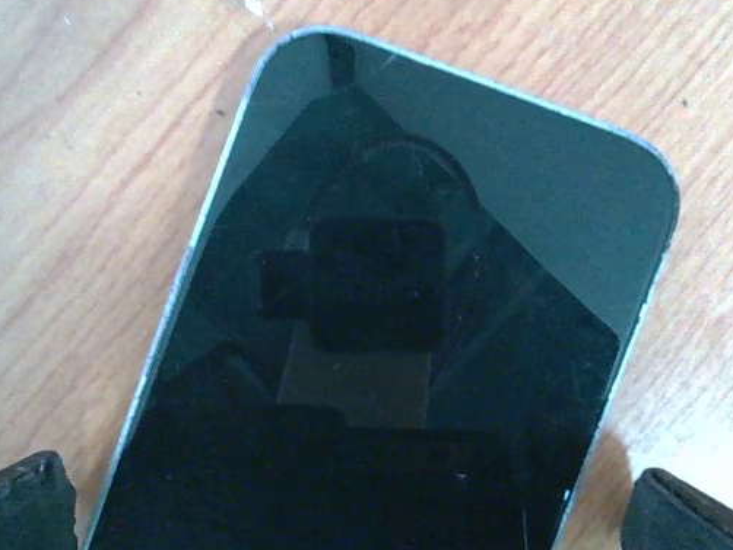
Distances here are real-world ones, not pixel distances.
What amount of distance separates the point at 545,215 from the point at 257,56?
0.06 metres

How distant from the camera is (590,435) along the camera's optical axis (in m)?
0.09

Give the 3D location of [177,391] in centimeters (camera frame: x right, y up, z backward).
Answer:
(-3.2, -1.9, -9.4)

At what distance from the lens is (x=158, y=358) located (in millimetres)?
93

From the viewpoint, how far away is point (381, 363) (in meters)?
0.09

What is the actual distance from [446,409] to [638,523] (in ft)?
0.12

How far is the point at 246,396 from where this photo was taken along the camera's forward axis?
0.09 metres

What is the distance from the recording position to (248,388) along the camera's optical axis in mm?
94

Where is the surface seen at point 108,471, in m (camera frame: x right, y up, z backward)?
(-0.044, -0.034, -0.094)

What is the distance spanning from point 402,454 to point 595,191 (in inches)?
2.07

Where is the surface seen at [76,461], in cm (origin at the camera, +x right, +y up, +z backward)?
(-5.1, -3.3, -9.8)

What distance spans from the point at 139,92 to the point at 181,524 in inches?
2.94

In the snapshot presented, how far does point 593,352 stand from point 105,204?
0.09m

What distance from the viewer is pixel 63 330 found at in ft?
0.32

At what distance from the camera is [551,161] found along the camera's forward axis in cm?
9.2

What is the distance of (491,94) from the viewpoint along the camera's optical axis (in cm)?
9.3

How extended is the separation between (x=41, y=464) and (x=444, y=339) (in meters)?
0.07

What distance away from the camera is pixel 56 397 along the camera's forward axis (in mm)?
98
